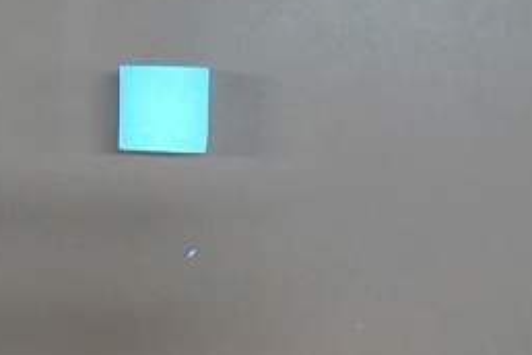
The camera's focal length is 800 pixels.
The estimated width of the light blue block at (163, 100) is 60mm.
